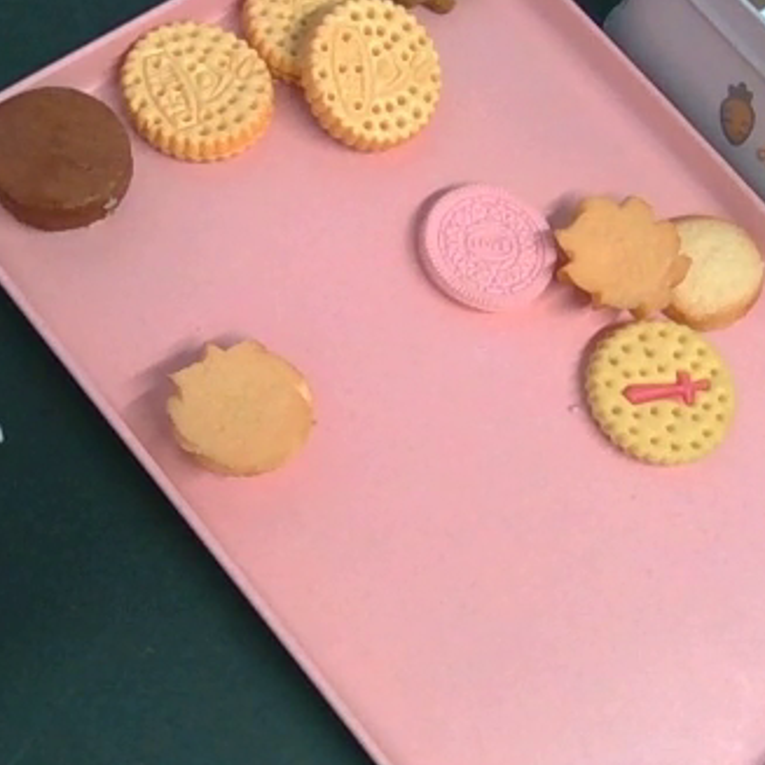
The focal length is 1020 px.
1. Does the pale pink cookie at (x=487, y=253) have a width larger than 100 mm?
no
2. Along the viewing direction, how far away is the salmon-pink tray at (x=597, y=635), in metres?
0.298 m
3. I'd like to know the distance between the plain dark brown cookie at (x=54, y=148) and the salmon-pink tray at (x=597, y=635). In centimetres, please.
21.5 cm
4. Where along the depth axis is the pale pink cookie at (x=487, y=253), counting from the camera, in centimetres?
32.5 cm
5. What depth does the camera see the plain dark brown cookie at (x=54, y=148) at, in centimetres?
30.1 cm
